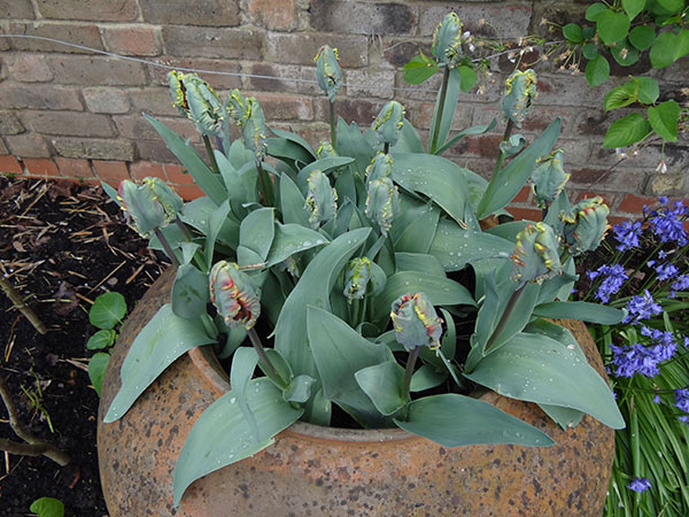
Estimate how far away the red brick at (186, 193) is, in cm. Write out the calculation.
Edges: (171, 186), (205, 195)
Real span ≈ 12.0 cm
Apparent span = √((205 − 171)² + (195 − 186)²) = 35 px
Focal length ≈ 550 px
Depth = focal length × real span / apparent span = 550 × 12.0 / 35 = 188.6 cm
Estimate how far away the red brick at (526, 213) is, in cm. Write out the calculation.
Edges: (507, 210), (542, 213)
Real span ≈ 11.3 cm
Apparent span = √((542 − 507)² + (213 − 210)²) = 35 px
Depth = focal length × real span / apparent span = 550 × 11.3 / 35 = 177.6 cm
